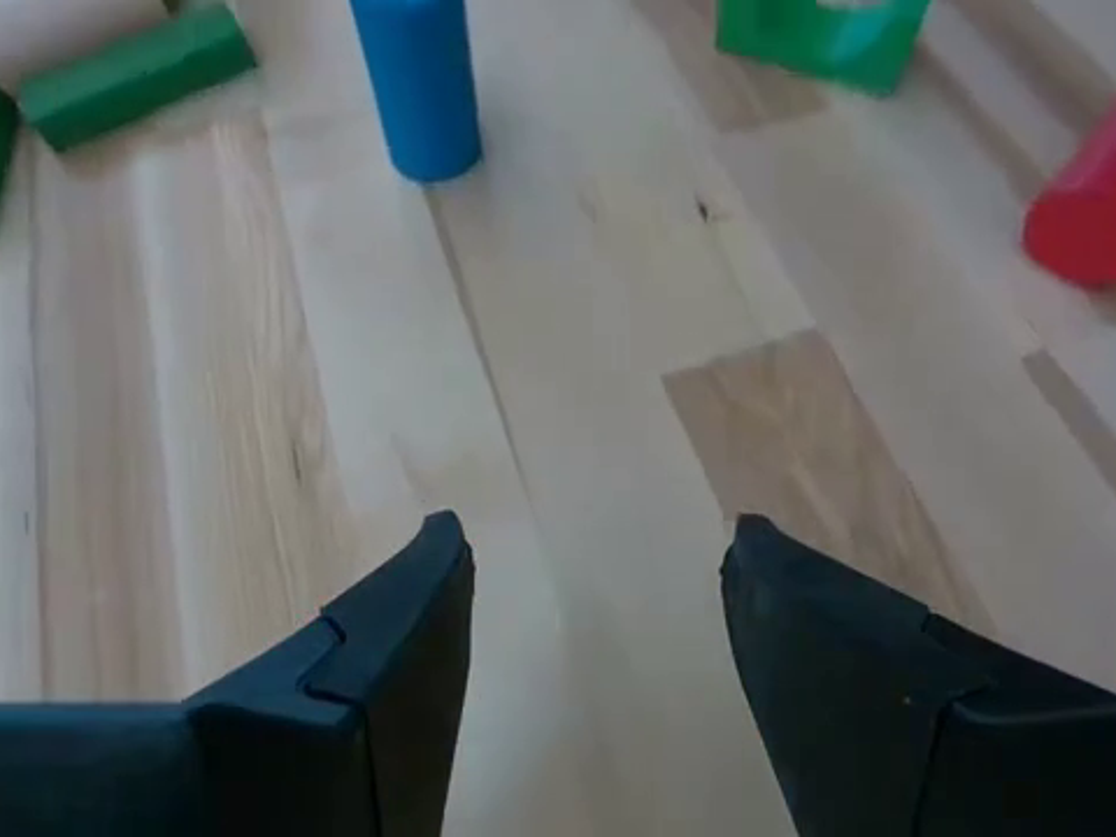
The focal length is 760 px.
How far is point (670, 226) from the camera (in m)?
0.221
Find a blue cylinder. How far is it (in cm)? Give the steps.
Position in the image: (403, 68)
Opposite edges: (376, 93), (473, 80)
Apparent span = √((473 - 376)² + (93 - 80)²) = 98 px
Real span ≈ 2.7 cm
Distance from the camera = focal length × real span / apparent span = 760 × 2.7 / 98 = 20.9 cm
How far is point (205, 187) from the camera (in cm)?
24.0
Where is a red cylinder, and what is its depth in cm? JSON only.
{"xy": [1105, 208], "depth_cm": 18.6}
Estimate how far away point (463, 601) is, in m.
0.093
